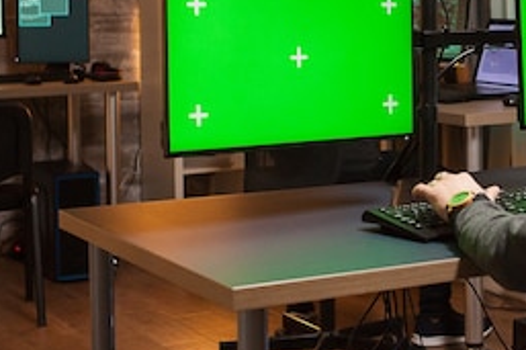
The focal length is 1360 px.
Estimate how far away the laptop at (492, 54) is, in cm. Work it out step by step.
Edge pixels: (491, 20), (491, 98)
True span ≈ 28.5 cm
Span in the image = 98 − 20 = 78 px
Distance = focal length × true span / span in the image = 1360 × 28.5 / 78 = 496.9 cm
